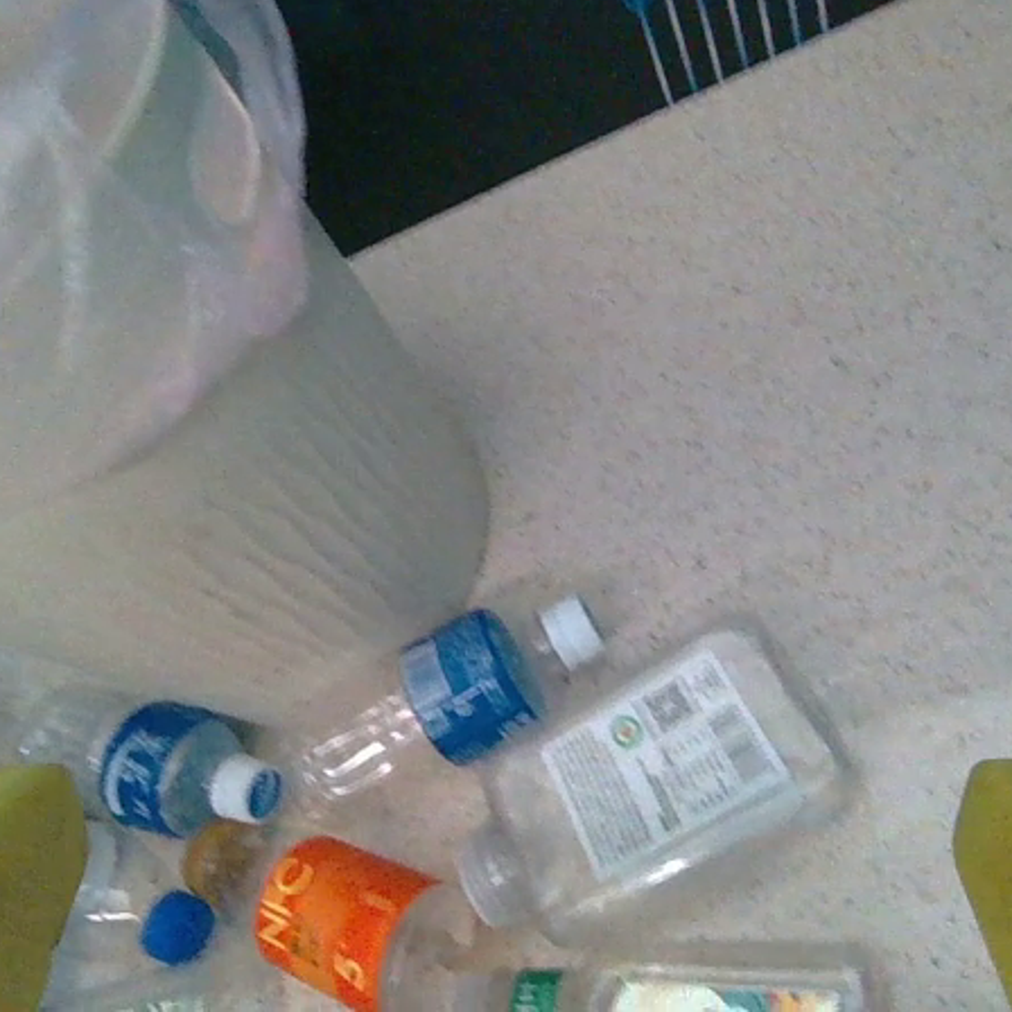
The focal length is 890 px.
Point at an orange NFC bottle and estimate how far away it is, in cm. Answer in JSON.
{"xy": [355, 922], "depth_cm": 35.2}
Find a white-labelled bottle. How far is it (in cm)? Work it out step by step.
Location: (708, 757)
Edge pixels: (472, 903), (812, 703)
Size in pixels = sqrt((812 - 472)^2 + (903 - 703)^2) = 394 px
True size ≈ 16.0 cm
Depth = focal length * true size / size in pixels = 890 * 16.0 / 394 = 36.1 cm
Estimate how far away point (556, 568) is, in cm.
47.4
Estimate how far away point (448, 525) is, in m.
0.46
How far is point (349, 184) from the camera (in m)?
0.64
